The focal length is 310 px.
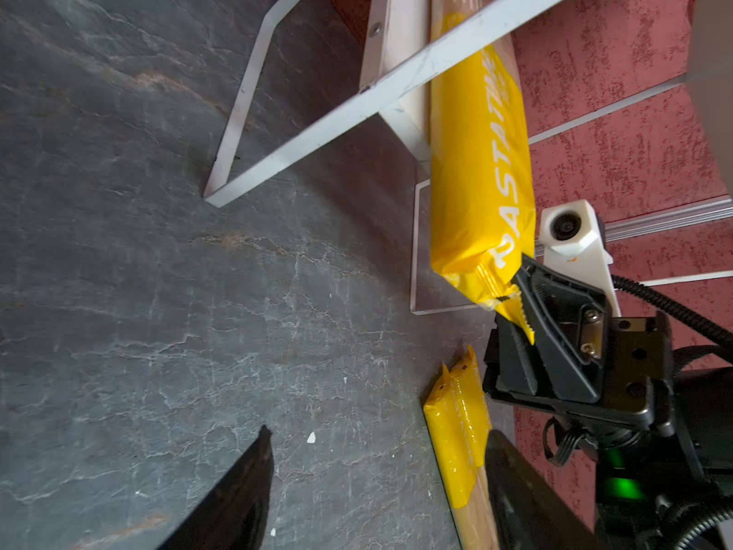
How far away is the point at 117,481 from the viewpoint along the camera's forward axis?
17.1 cm

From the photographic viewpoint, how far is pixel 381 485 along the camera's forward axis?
326mm

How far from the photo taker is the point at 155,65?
0.22 metres

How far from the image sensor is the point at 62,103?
18.0 cm

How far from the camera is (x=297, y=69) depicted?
0.33 metres

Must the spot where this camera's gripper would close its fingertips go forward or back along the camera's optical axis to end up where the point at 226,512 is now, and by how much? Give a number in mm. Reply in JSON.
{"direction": "back", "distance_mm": 27}

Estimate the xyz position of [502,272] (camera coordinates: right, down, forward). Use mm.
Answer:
(59, -1, 131)

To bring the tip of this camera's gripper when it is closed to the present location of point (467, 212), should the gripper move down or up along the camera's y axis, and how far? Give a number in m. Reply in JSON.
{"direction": "up", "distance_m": 0.074}

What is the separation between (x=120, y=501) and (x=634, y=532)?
0.32 m

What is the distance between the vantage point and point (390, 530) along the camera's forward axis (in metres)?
0.33

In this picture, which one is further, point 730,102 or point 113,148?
point 730,102

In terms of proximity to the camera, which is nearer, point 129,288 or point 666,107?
point 129,288

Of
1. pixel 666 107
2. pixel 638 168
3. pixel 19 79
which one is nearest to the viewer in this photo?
pixel 19 79

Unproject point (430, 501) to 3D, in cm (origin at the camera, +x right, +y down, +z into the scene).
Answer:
(8.2, 26.7, 38.7)

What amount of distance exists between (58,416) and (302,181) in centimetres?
23.2

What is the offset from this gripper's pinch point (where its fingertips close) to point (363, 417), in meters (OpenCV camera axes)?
(-0.007, 0.089, 0.226)

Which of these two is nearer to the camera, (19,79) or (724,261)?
(19,79)

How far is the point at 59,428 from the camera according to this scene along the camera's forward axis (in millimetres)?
159

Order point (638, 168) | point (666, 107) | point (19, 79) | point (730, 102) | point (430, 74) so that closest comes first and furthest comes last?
1. point (430, 74)
2. point (19, 79)
3. point (730, 102)
4. point (666, 107)
5. point (638, 168)

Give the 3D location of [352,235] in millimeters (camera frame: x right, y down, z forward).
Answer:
(-15, -43, 357)

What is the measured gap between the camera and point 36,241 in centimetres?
16.4

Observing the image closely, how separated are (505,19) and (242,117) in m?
0.23

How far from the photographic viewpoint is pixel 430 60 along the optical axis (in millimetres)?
120

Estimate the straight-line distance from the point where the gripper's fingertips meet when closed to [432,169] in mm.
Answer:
112

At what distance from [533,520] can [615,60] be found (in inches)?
23.36

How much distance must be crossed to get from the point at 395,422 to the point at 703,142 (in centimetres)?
70.0

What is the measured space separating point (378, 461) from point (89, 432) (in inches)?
9.80
